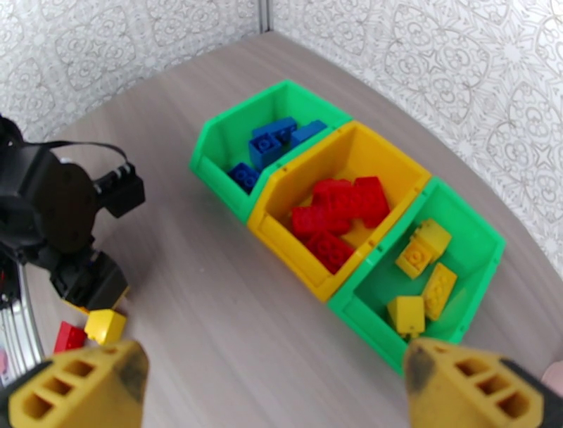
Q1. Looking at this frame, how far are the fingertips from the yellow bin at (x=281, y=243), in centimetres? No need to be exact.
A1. 21

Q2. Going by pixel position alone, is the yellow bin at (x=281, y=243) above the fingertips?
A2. yes

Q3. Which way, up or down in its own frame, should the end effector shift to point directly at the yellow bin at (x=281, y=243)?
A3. down

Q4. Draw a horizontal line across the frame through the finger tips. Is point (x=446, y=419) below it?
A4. yes

